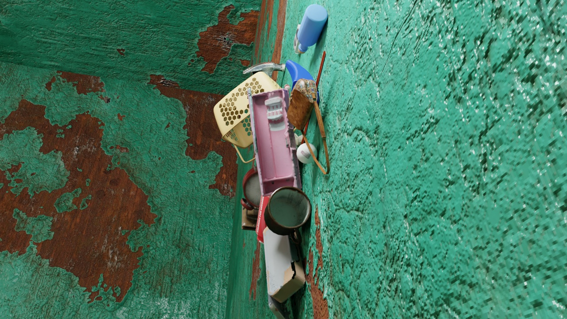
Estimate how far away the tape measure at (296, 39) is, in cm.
110.6
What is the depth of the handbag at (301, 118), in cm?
74.3
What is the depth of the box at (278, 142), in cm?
87.1
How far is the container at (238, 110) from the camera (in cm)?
100.9
